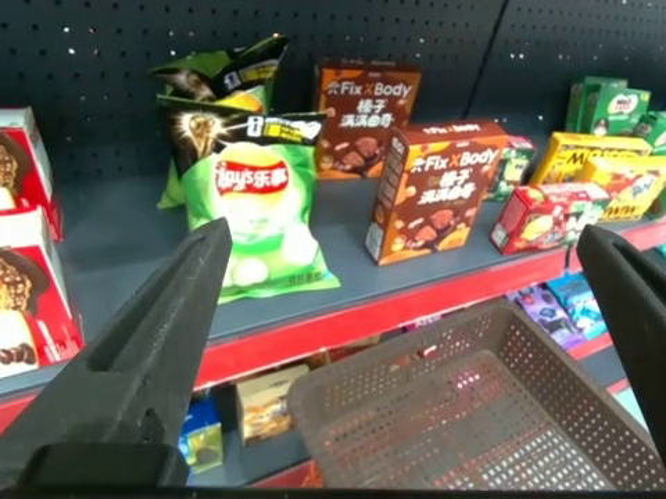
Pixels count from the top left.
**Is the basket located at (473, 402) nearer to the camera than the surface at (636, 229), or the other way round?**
basket located at (473, 402)

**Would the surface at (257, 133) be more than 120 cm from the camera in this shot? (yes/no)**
No.

